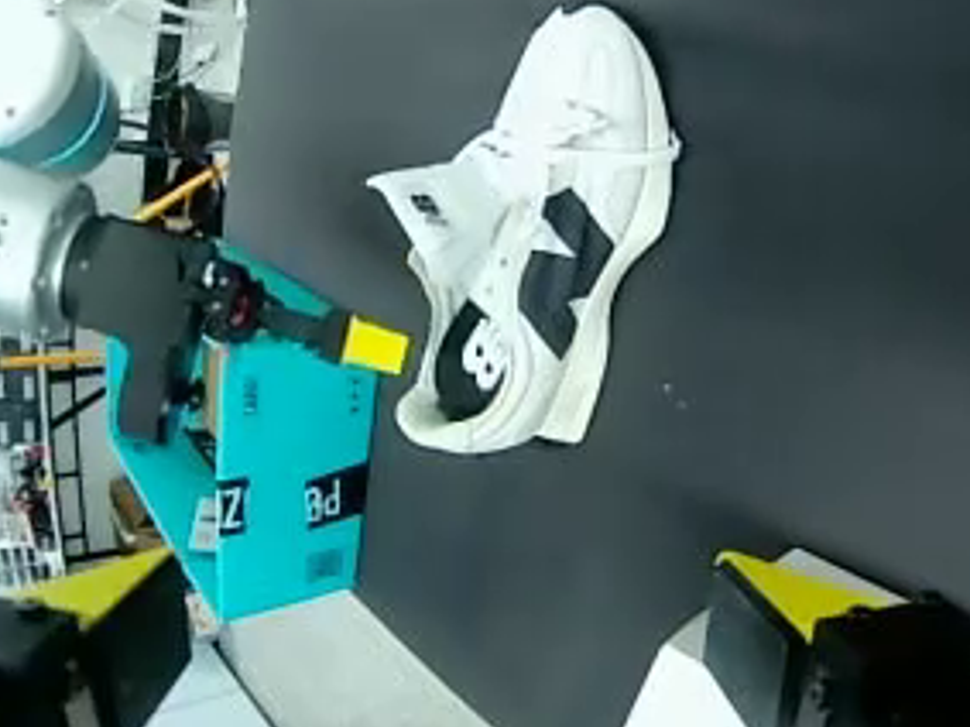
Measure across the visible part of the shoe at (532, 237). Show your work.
Real span: about 23.5 cm
Edges: (512, 82), (558, 439)
Span in pixels = sqrt((558 - 512)^2 + (439 - 82)^2) = 360 px
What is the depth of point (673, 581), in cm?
42.6
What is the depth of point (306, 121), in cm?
74.6
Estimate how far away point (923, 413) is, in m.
0.302
